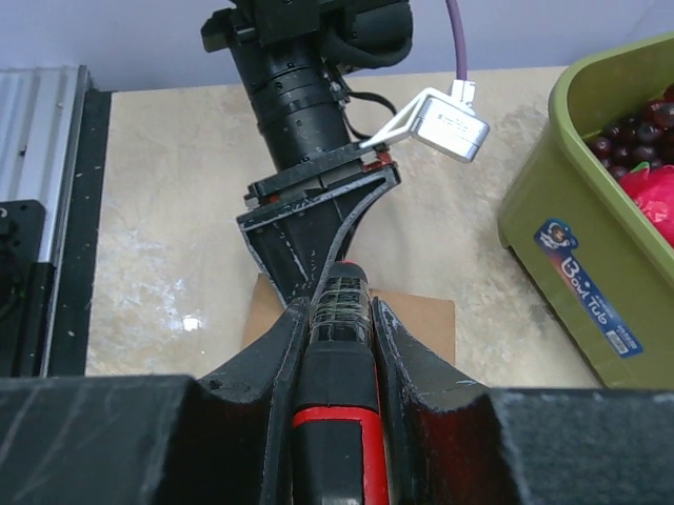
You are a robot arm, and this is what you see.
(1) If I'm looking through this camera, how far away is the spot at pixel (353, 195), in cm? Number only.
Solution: 24.7
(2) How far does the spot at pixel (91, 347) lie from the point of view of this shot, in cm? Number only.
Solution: 35.9
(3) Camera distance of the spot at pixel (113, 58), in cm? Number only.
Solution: 49.1
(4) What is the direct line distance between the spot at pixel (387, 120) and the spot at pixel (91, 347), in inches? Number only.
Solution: 15.5
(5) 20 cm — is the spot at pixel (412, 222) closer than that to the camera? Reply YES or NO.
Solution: NO
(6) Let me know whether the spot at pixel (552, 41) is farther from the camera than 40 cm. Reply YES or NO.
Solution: YES
